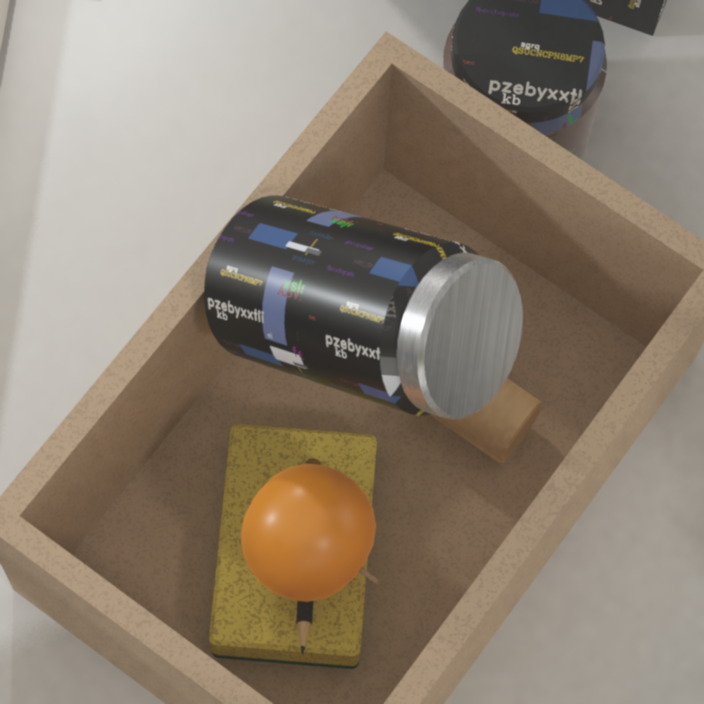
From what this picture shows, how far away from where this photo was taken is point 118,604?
3.100 feet

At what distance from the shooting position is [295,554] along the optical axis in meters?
0.969

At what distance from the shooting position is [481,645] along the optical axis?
1.033 meters

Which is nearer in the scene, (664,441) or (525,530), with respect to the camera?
(525,530)

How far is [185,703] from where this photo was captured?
1006 mm

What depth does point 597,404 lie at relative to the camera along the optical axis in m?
1.105

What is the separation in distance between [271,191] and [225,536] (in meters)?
0.166

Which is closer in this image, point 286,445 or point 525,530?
point 525,530

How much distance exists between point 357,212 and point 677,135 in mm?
175

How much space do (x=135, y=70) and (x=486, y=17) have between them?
20.5cm

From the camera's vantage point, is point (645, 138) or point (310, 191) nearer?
point (310, 191)

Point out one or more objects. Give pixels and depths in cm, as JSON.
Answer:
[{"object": "jar", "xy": [363, 307], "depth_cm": 92.4}]

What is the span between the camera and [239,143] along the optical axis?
1.155 meters

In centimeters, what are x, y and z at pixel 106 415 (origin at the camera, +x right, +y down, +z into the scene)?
(-10.9, 2.8, 98.1)

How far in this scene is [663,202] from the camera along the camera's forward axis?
1148 mm

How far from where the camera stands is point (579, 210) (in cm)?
103.8

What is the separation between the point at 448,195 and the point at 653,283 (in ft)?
0.418

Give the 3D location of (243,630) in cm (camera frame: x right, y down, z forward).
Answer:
(-5.0, 13.0, 103.0)
